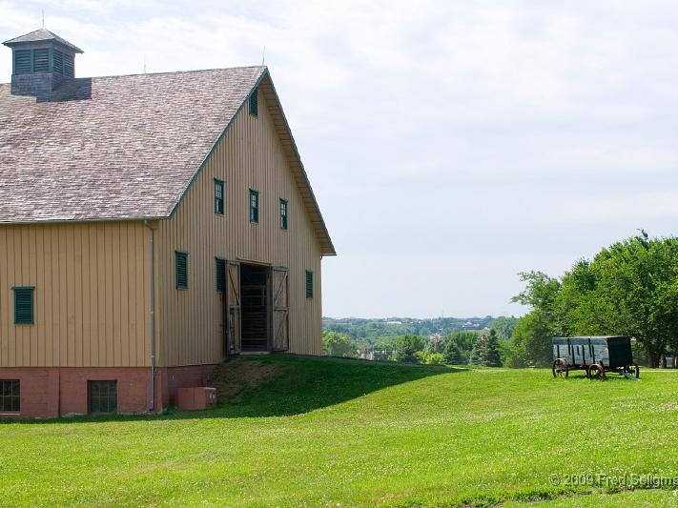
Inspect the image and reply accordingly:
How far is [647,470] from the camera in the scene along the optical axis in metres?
17.5

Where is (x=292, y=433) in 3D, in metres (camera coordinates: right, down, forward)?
(-1.15, 4.42, 25.06)

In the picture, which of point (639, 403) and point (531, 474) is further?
point (639, 403)

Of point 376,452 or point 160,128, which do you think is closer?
point 376,452

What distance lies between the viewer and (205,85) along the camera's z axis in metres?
40.0

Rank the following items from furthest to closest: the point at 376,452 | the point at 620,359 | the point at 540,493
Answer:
the point at 620,359 → the point at 376,452 → the point at 540,493

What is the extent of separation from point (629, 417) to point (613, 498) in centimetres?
736

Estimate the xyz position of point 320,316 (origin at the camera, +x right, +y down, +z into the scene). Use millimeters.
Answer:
(-861, 2992, 48326)

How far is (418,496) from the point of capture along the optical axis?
16658 millimetres

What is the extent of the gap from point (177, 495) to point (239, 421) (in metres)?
11.0

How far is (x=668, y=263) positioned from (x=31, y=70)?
40266 mm

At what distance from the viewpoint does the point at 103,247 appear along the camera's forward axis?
109ft

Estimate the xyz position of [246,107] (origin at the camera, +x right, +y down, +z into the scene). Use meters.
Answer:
(-3.63, -5.77, 39.95)

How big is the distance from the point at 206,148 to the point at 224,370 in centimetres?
799

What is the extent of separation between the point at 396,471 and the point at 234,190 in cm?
2166

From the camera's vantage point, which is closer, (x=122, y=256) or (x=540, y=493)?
(x=540, y=493)

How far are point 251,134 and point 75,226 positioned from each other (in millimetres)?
9449

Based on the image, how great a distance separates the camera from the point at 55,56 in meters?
42.3

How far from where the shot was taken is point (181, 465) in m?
20.8

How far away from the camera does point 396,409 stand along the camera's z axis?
29.5m

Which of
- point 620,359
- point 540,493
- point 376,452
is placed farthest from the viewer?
point 620,359

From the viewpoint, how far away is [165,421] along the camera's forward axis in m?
30.1

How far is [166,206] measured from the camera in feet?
107
